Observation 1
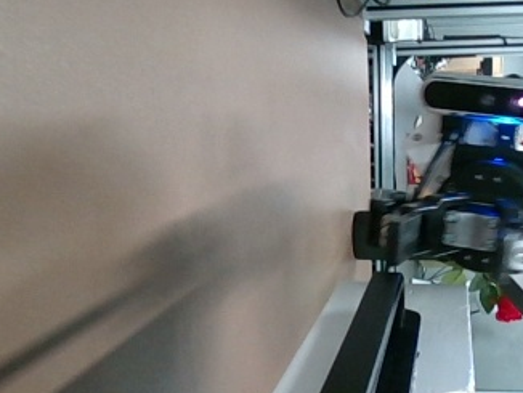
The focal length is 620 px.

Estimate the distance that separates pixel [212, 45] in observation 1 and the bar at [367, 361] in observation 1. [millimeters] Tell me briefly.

Straight line: 385mm.

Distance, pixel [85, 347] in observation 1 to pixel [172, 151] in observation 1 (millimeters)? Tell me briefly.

I'd say 157mm.

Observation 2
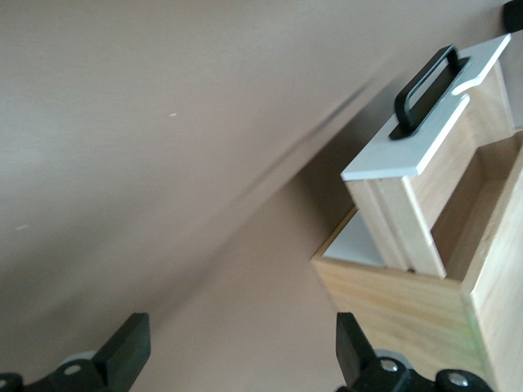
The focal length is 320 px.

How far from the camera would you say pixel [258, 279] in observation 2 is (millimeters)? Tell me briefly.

I'd say 396mm.

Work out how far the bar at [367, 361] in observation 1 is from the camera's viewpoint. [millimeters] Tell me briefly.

The depth is 190mm.

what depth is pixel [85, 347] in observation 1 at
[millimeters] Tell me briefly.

I'd say 341mm.

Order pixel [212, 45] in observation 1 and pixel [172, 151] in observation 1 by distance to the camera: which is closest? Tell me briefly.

Pixel [172, 151] in observation 1, I think.

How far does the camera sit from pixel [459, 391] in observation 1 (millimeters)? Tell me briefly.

231mm from the camera.

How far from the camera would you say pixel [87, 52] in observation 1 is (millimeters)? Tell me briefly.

It's 355mm away.

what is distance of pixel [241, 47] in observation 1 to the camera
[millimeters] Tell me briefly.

Approximately 592mm.

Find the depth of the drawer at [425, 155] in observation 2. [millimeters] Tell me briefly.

About 271mm from the camera.

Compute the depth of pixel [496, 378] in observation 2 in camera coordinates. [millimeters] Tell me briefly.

Close to 345mm.

